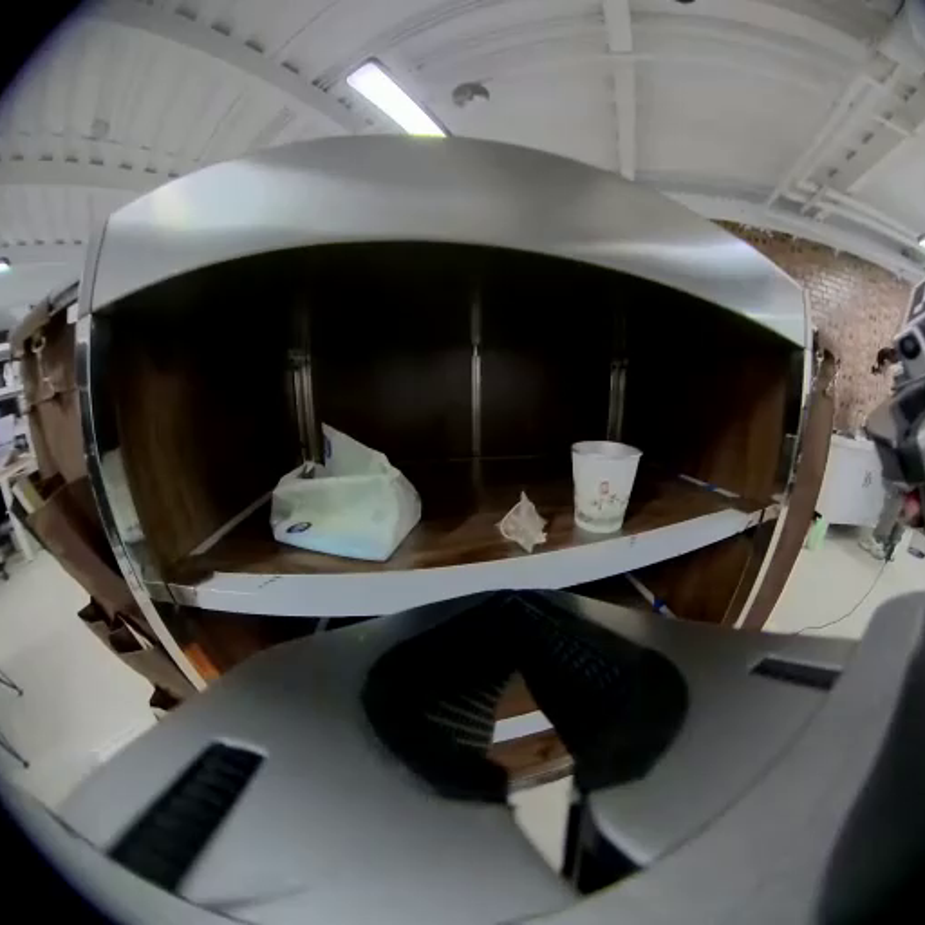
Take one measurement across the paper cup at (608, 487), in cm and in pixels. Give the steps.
Actual span: about 5.7 cm
Edge pixels: (573, 487), (631, 487)
Apparent span = 631 - 573 = 58 px
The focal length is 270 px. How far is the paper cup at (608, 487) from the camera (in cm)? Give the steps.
Distance from the camera = focal length * actual span / apparent span = 270 * 5.7 / 58 = 26.5 cm
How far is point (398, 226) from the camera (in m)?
0.115
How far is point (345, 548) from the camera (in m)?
0.204
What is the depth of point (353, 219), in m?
0.105
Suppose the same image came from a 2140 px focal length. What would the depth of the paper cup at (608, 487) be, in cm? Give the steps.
Distance from the camera = focal length * actual span / apparent span = 2140 * 5.7 / 58 = 210.3 cm
